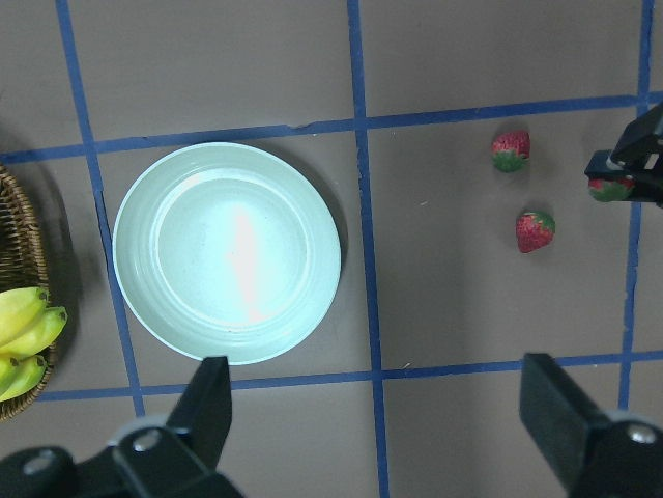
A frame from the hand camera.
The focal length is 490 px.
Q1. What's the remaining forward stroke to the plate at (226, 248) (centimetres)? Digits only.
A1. 27.6

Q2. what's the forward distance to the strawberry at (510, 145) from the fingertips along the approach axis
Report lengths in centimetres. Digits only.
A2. 25.4

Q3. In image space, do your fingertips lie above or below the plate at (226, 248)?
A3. below

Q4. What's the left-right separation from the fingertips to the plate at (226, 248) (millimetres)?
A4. 120 left

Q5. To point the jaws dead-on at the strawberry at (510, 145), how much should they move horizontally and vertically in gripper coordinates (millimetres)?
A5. 120 right, 71 up

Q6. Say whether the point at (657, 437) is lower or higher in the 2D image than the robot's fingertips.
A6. lower

